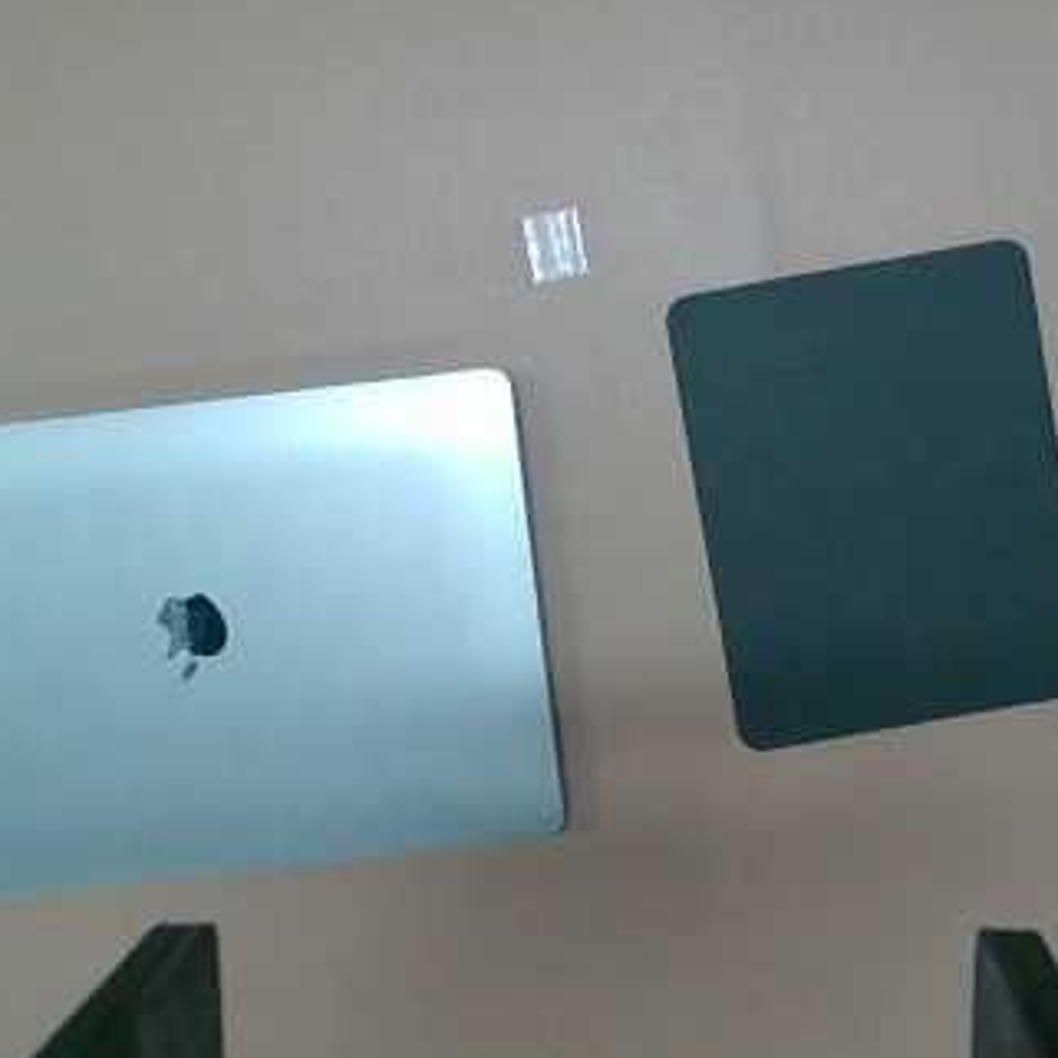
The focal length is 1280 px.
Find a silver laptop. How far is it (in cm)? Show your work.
Location: (212, 634)
Edges: (175, 408), (227, 867)
Apparent size = √((227 − 175)² + (867 − 408)²) = 462 px
Actual size ≈ 20.8 cm
Depth = focal length × actual size ÷ apparent size = 1280 × 20.8 ÷ 462 = 57.6 cm
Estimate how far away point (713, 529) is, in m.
0.58
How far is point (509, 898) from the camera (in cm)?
58.6
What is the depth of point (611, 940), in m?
0.59
